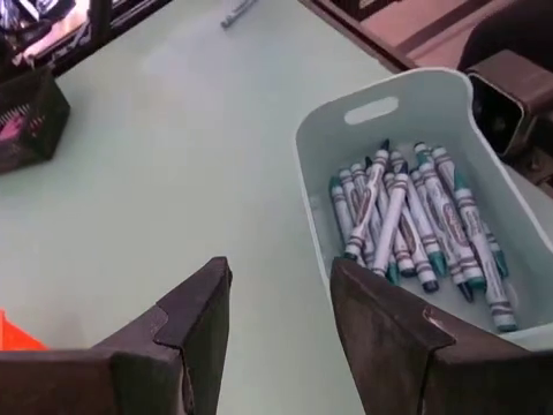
What's the camera's distance to the spot at pixel (350, 268)? Use a full sentence.
Relative to the camera, the spot at pixel (350, 268) sits at a depth of 99 millimeters.
I'm checking: the spot at pixel (254, 227) further than 500 millimeters from the camera? (Y/N)
N
Measure how much further back the spot at pixel (39, 268) is relative to the spot at pixel (281, 289). Use a full sentence.
The distance from the camera to the spot at pixel (39, 268) exceeds that to the spot at pixel (281, 289) by 87 millimeters.
I'd like the distance from the camera to the spot at pixel (254, 129). Use a full sentence.
The spot at pixel (254, 129) is at a depth of 342 millimeters.
From where this photo was taken, how far away is the spot at pixel (86, 89)? Use a full sentence.
The distance from the camera to the spot at pixel (86, 89) is 497 millimeters.
I'd like to know the distance between the spot at pixel (2, 242) and the spot at pixel (254, 227). Use a full sentence.
The actual distance between the spot at pixel (2, 242) and the spot at pixel (254, 227) is close to 292 millimeters.
what depth is the spot at pixel (2, 242) at
Use a full sentence.
Seen from the camera, the spot at pixel (2, 242) lies at a depth of 375 millimeters.
what is distance between the spot at pixel (86, 89) and the spot at pixel (350, 268)
Use a full sentence.
The vector from the spot at pixel (86, 89) to the spot at pixel (350, 268) has a length of 520 millimeters.
